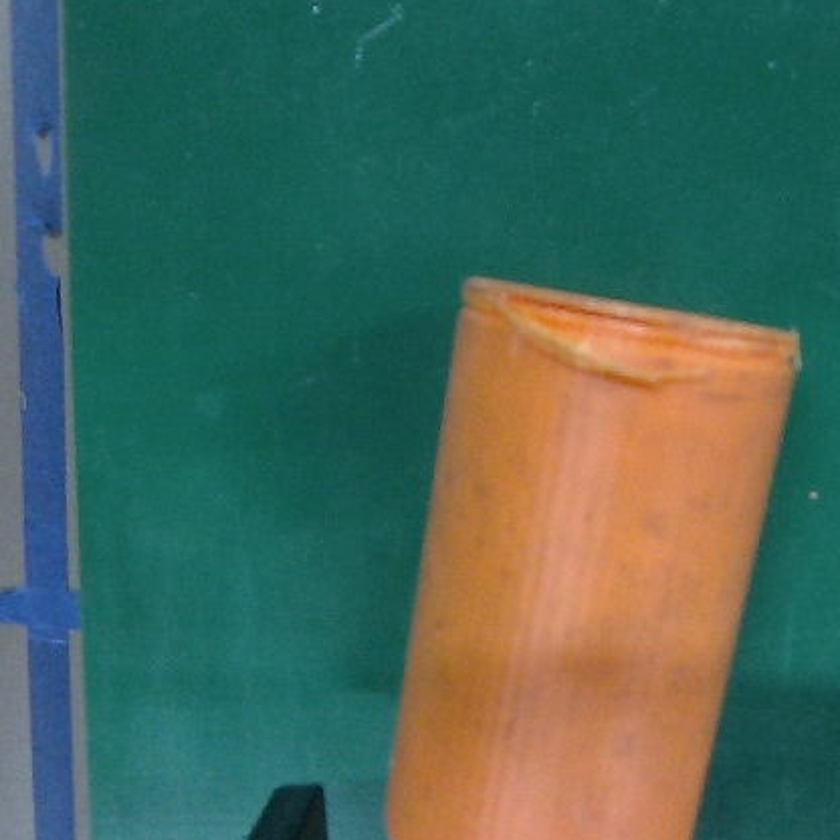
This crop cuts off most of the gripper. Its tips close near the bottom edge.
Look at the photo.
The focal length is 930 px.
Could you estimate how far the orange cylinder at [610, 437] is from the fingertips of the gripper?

From the end effector fingertips to the orange cylinder at [610, 437] it is 7.4 cm.

